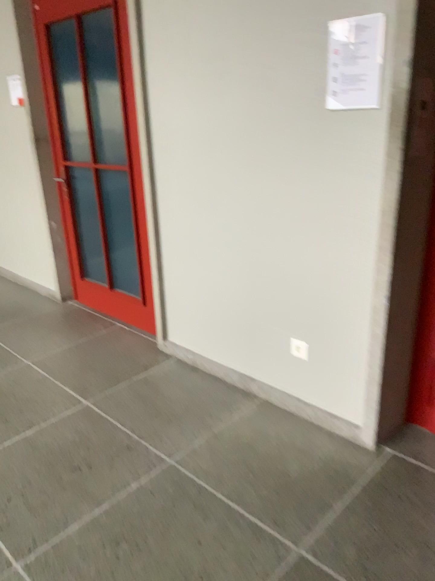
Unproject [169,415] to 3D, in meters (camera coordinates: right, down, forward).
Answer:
(-0.23, 0.66, 2.41)

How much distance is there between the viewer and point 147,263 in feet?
9.74

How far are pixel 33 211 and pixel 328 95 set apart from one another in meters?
2.88

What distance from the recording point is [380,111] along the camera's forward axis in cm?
171

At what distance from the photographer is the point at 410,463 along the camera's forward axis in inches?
79.6

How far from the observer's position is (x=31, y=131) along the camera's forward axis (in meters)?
3.63

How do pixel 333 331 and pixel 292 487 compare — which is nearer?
pixel 292 487

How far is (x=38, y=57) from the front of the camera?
3242 millimetres

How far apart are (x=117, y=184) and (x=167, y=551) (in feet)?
7.05

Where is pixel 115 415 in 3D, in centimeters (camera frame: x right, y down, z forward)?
(-51, 66, 242)

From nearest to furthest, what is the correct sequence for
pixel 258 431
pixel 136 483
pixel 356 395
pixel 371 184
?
pixel 371 184
pixel 136 483
pixel 356 395
pixel 258 431

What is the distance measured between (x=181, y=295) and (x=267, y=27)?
148cm

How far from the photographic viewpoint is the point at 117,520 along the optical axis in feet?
5.88

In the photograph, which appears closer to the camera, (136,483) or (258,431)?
(136,483)

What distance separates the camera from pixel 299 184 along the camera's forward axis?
206 centimetres

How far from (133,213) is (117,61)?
2.81 ft

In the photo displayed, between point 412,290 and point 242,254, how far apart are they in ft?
2.71

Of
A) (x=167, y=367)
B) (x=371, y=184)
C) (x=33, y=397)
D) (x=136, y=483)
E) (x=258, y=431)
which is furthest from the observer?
(x=167, y=367)

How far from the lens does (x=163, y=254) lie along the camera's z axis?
2.84 meters

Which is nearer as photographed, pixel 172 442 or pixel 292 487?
pixel 292 487

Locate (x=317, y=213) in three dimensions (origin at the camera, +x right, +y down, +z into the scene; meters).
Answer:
(0.43, -0.30, 2.03)

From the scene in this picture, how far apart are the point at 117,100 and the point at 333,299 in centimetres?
177

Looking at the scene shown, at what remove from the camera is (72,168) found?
136 inches
